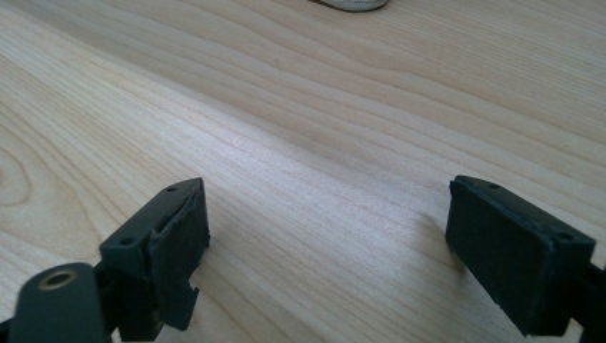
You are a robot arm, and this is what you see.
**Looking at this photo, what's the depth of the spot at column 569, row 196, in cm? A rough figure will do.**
11 cm

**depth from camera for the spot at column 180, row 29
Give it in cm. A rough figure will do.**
15 cm

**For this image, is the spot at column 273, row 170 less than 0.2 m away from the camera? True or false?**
True

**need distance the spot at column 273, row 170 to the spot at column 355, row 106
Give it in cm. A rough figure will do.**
4 cm

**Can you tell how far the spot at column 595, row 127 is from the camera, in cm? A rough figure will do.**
12 cm

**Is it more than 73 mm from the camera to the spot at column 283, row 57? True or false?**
True

